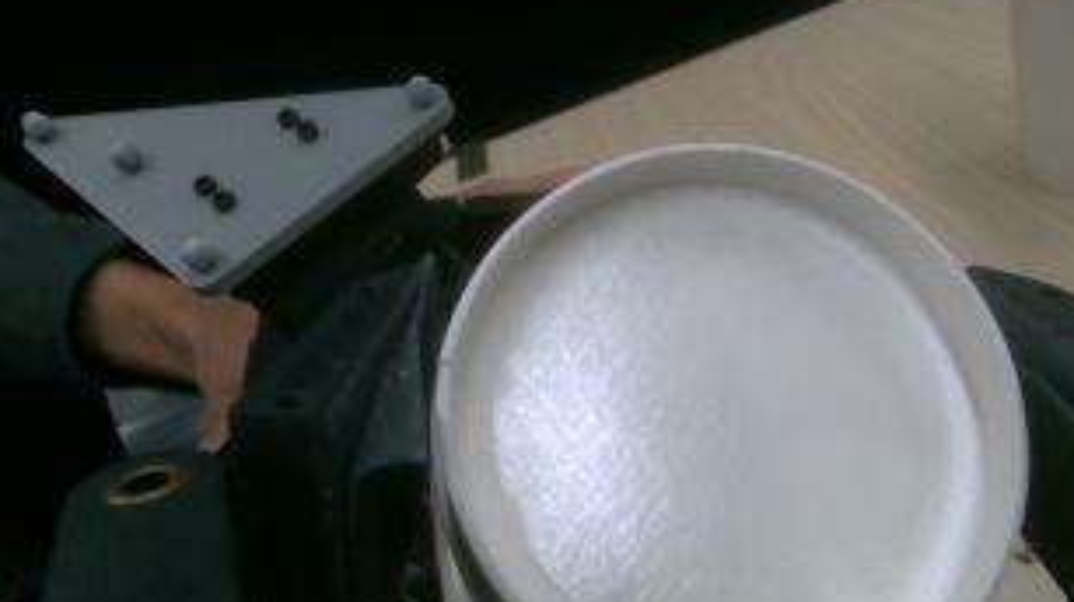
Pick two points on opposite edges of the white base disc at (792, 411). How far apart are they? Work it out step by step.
True size ≈ 6.2 cm
Edge pixels: (435, 411), (1023, 411)
Apparent size = 1023 - 435 = 588 px
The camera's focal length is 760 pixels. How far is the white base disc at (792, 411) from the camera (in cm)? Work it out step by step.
Depth = focal length · true size / apparent size = 760 · 6.2 / 588 = 8.0 cm
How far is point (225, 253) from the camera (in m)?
0.142
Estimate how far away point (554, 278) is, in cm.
8.9
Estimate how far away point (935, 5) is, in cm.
49.5
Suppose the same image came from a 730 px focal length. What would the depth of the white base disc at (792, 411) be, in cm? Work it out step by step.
Depth = focal length · true size / apparent size = 730 · 6.2 / 588 = 7.7 cm
